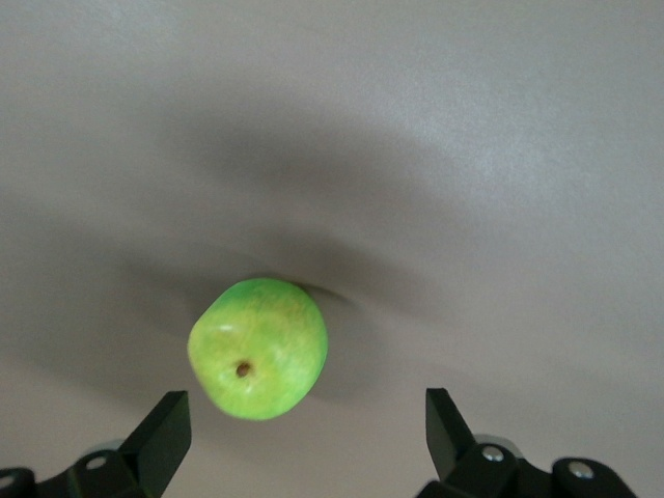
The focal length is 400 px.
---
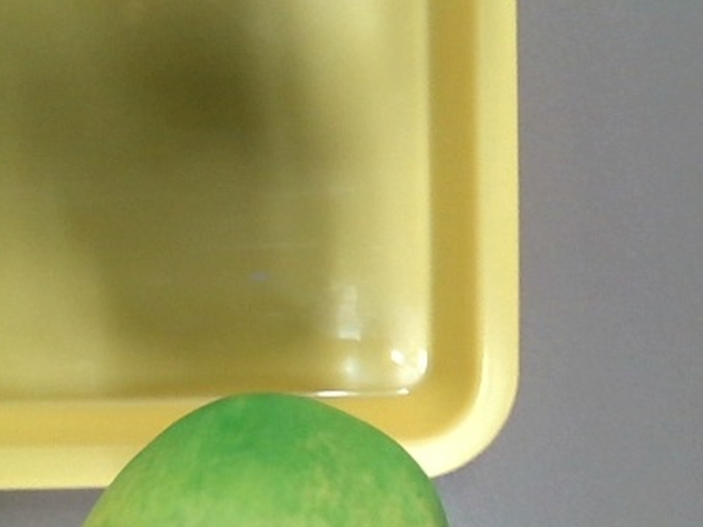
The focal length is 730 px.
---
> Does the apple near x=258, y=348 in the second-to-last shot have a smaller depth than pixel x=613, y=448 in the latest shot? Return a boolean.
True
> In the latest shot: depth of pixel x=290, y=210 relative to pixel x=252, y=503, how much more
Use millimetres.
143 mm.
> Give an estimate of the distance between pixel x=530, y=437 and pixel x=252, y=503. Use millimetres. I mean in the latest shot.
177 mm.
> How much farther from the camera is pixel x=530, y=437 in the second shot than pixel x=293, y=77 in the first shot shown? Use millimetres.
44 mm.
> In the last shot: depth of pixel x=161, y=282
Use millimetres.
260 mm.
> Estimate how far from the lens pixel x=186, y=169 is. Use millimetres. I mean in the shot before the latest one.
257 mm.
